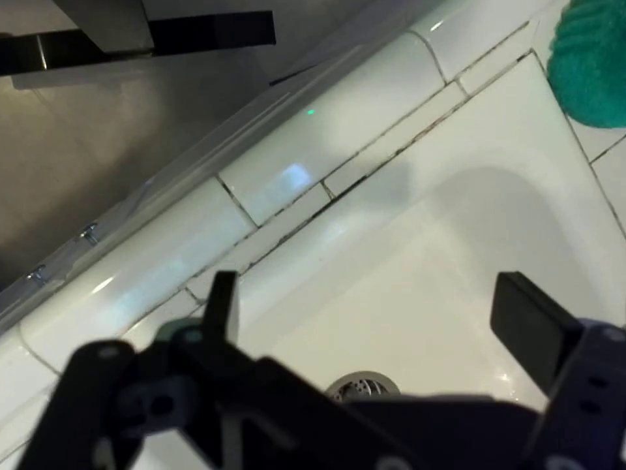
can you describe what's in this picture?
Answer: a black gripper is held over a white basin with a round drain, edged by white tiles with dark grout, with a green object in the top right corner.
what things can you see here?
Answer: white basin, drain, white tiles, green object, black gripper
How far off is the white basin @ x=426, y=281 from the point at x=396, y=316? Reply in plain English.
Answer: Just about 2.1 in.
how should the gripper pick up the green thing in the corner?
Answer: close the jaws gently around its sides, then lift it straight up off the white surface.
